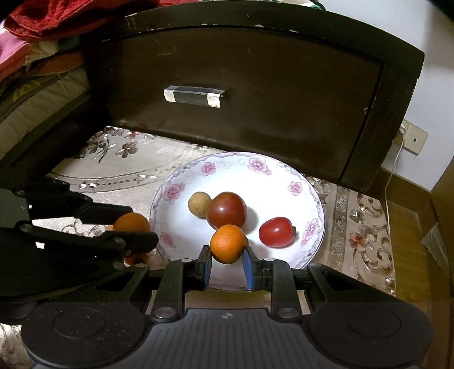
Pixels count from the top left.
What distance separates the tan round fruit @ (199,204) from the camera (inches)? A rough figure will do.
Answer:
9 inches.
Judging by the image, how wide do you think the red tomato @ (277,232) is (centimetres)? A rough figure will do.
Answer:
4 centimetres.
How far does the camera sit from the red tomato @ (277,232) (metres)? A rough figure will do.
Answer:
0.20 metres.
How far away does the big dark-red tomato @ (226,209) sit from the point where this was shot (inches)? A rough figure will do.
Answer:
8 inches.
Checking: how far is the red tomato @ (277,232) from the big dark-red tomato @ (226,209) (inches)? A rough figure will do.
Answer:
2 inches.
